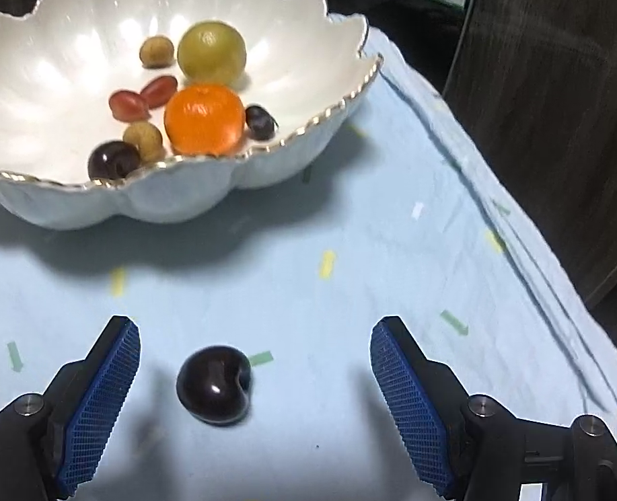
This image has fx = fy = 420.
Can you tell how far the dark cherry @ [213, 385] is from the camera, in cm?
Roughly 13 cm.
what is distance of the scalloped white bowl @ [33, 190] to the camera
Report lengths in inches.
Roughly 5 in.
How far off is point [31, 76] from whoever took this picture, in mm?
Roughly 240 mm.
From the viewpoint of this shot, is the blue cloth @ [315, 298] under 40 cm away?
Yep.
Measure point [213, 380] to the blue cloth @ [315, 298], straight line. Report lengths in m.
Roughly 0.06 m.
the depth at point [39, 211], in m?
Roughly 0.13 m.
